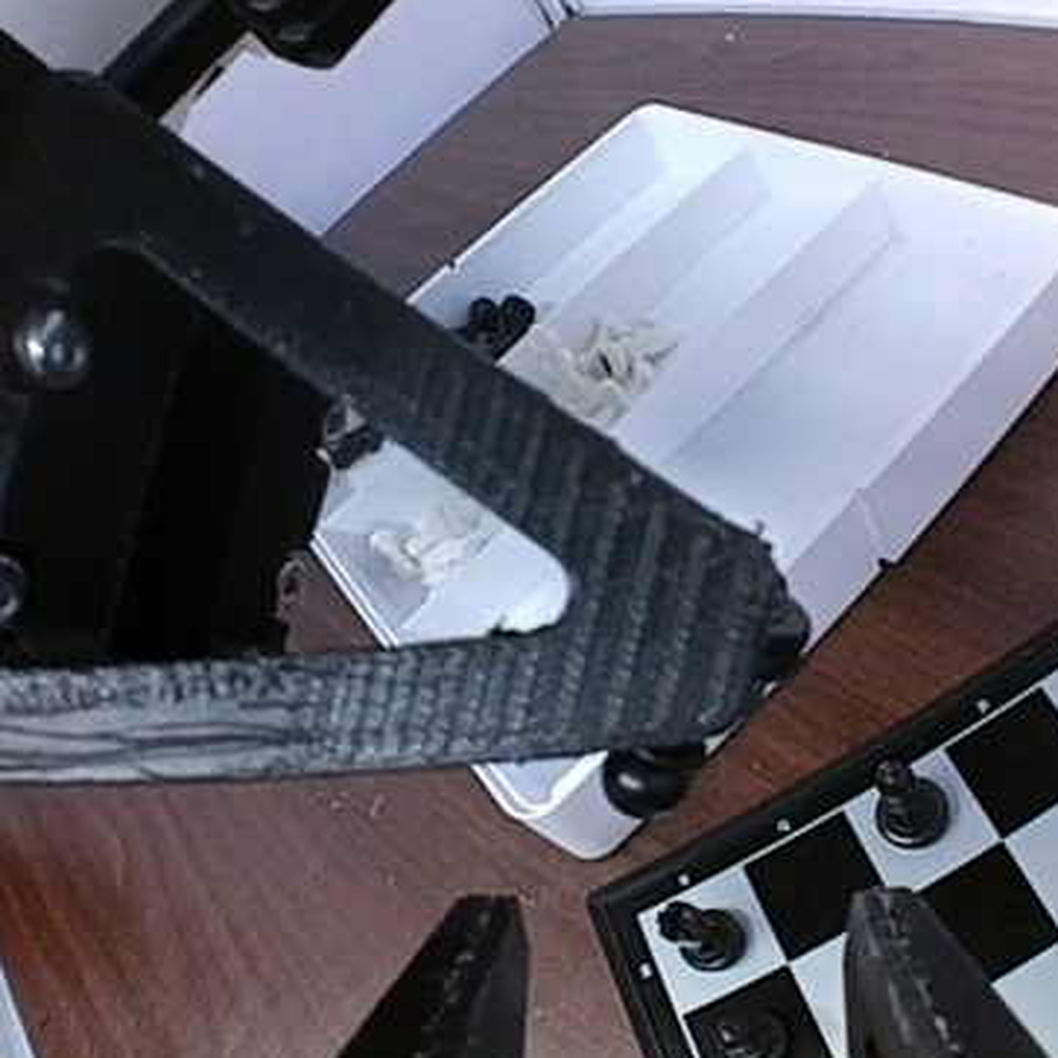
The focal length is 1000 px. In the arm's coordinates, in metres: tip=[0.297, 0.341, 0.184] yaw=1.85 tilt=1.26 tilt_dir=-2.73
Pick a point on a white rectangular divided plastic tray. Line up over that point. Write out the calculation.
White rectangular divided plastic tray: at (866, 314)
Where the gripper would land: (686, 941)
Error right in the image ≈ 0.017 m
Error up in the image ≈ 0.283 m
Image right, in the arm's axes = (cos(yaw), sin(yaw)) = (cos(1.85), sin(1.85)) = (-0.276, 0.961)
Image up, in the arm's axes = (-sin(yaw), cos(yaw)) = (-0.961, -0.276)
Move = error right × image right + error up × image up = 0.017 × (-0.276, 0.961) + 0.283 × (-0.961, -0.276) = (-0.277, -0.062) m
New position = tip + move = (0.297, 0.341) + (-0.277, -0.062) = (0.020, 0.279) m
Length of the move = √((-0.277)² + (-0.062)²) = 0.284 m
Lined up to begin with (within 0.02 m)? 0.284 ≥ 0.02, so no
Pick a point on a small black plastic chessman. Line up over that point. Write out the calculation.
Small black plastic chessman: at (708, 936)
Where the gripper would land: (686, 941)
Error right in the image ≈ -0.054 m (measured in the arm's xy plane; from this camera angle, the point appears right of the landing spot)
Error up in the image ≈ 0.046 m
Image right, in the arm's axes = (cos(yaw), sin(yaw)) = (cos(1.85), sin(1.85)) = (-0.276, 0.961)
Image up, in the arm's axes = (-sin(yaw), cos(yaw)) = (-0.961, -0.276)
Move = error right × image right + error up × image up = -0.054 × (-0.276, 0.961) + 0.046 × (-0.961, -0.276) = (-0.029, -0.065) m
New position = tip + move = (0.297, 0.341) + (-0.029, -0.065) = (0.268, 0.276) m
Length of the move = √((-0.029)² + (-0.065)²) = 0.071 m
Lined up to begin with (within 0.02 m)? 0.071 ≥ 0.02, so no
